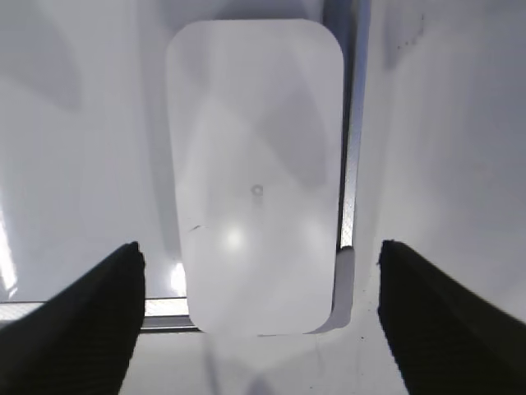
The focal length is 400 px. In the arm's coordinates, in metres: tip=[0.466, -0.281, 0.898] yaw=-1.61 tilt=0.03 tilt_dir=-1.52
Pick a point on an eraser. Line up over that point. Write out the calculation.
Eraser: pixel (256, 173)
Spot straight below the gripper: (255, 207)
Offset right in the picture: about 0.000 m
Offset up in the picture: about 0.013 m
Picture right, in the arm's axes = (cos(yaw), sin(yaw)) = (cos(-1.61), sin(-1.61)) = (-0.039, -0.999)
Picture up, in the arm's axes = (-sin(yaw), cos(yaw)) = (0.999, -0.039)
Move = offset right * picture right + offset up * picture up = 0.000 * (-0.039, -0.999) + 0.013 * (0.999, -0.039) = (0.013, -0.001) m
New position = tip + move = (0.466, -0.281) + (0.013, -0.001) = (0.479, -0.282) m
Length of the move = sqrt(0.013^2 + (-0.001)^2) = 0.013 m
Lined up already (within 0.02 m)? 0.013 < 0.02, so yes
